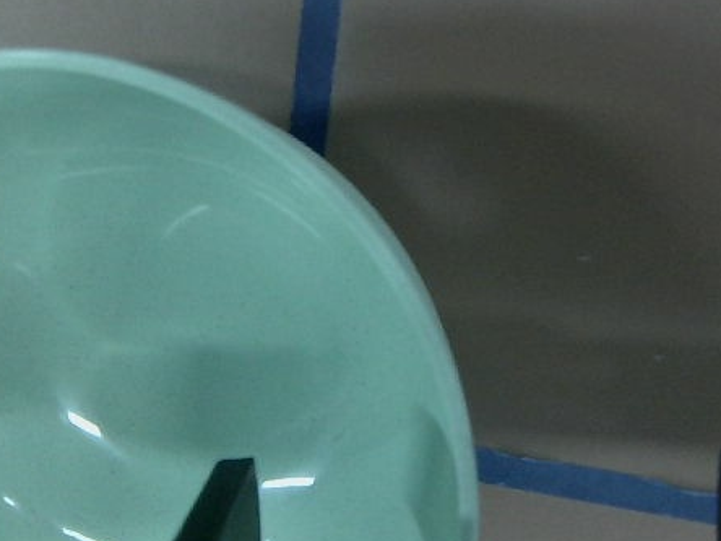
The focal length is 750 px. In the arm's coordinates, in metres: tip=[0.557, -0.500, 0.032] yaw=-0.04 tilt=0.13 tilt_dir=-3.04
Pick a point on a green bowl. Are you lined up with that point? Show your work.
Green bowl: at (146, 294)
Where the gripper would land: (483, 471)
Offset right in the picture: about -0.083 m
Offset up in the picture: about 0.032 m
Picture right, in the arm's axes = (cos(yaw), sin(yaw)) = (cos(-0.04), sin(-0.04)) = (0.999, -0.040)
Picture up, in the arm's axes = (-sin(yaw), cos(yaw)) = (0.040, 0.999)
Move = offset right * picture right + offset up * picture up = -0.083 * (0.999, -0.040) + 0.032 * (0.040, 0.999) = (-0.082, 0.035) m
New position = tip + move = (0.557, -0.500) + (-0.082, 0.035) = (0.475, -0.465) m
Length of the move = sqrt((-0.082)^2 + 0.035^2) = 0.089 m
Lined up (within 0.02 m)? 0.089 >= 0.02, so no
